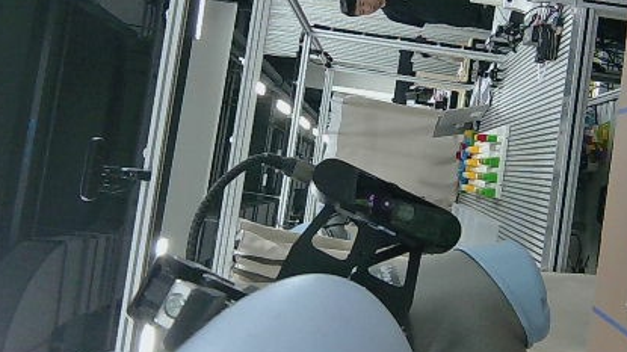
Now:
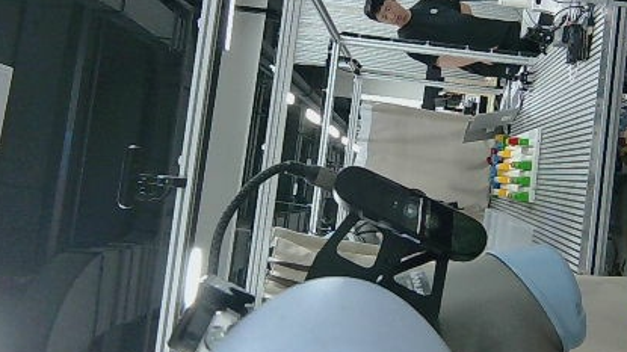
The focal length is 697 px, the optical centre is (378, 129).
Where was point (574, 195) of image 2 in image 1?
[539, 192]
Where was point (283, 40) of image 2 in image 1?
[253, 30]
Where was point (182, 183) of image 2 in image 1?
[146, 176]
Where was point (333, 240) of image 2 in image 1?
moved
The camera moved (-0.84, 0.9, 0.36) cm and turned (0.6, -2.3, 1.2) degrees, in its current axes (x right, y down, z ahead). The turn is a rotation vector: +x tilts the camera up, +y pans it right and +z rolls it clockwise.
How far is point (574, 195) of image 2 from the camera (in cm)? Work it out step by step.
Match in image 1: (539, 192)
Lens distortion: small
Without the rotation = (539, 192) rotated by (-0.6, 2.3, -1.2) degrees = (570, 196)
Shift in x = 570 − 574 = -4 px, too small to triangulate
Depth by eye ≈ 208.4 cm
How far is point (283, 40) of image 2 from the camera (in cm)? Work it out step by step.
Match in image 1: (253, 30)
Lens distortion: small
Without the rotation = (253, 30) rotated by (-0.6, 2.3, -1.2) degrees = (280, 40)
Shift in x = 280 − 283 = -3 px, too small to triangulate
Depth by eye ≈ 213.4 cm
